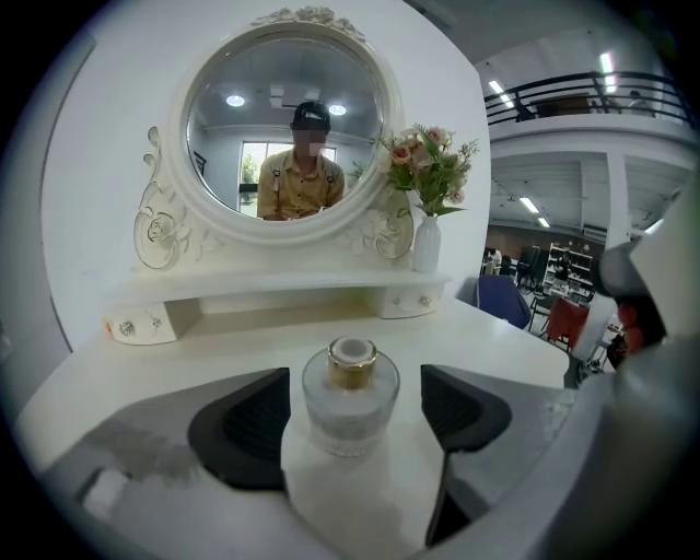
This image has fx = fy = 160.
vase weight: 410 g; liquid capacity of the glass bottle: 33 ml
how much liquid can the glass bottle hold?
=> 33 ml
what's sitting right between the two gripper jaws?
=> a clear glass bottle with a gold neck
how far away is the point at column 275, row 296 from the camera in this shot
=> Roughly 13 inches.
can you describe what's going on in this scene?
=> a gripper is reaching over a white vanity table, with a small clear glass bottle with a gold neck between its jaws. behind it is an ornate white mirror reflecting a person in a cap and a yellowish shirt, next to a vase of flowers. off to the right there's a big open room with chairs, shelves and an upper level with a railing.
